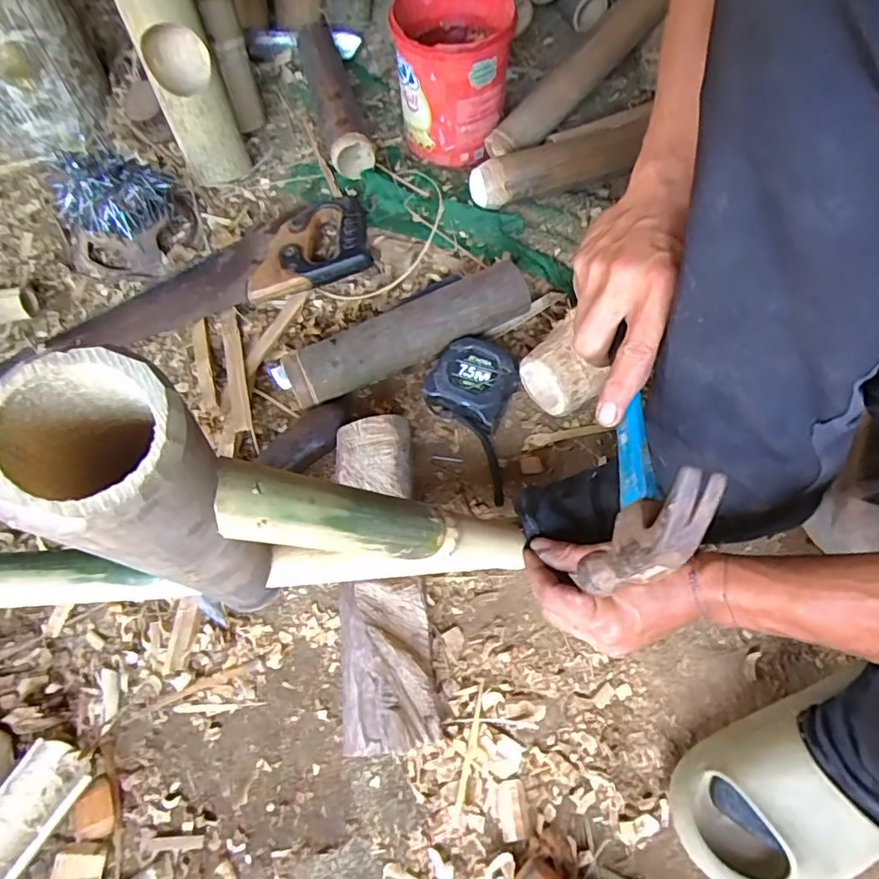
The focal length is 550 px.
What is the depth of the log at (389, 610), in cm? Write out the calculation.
Endpoints: (383, 416), (391, 754)
Actual span ~ 29.1 cm
Span in pixels = sqrt((391 - 383)**2 + (754 - 416)**2) = 338 px
Distance from the camera = focal length * actual span / span in pixels = 550 * 29.1 / 338 = 47.4 cm
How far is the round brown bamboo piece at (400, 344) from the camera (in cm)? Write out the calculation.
Endpoints: (283, 388), (526, 281)
Actual span ~ 27.9 cm
Span in pixels = sqrt((526 - 283)**2 + (388 - 281)**2) = 266 px
Distance from the camera = focal length * actual span / span in pixels = 550 * 27.9 / 266 = 57.7 cm
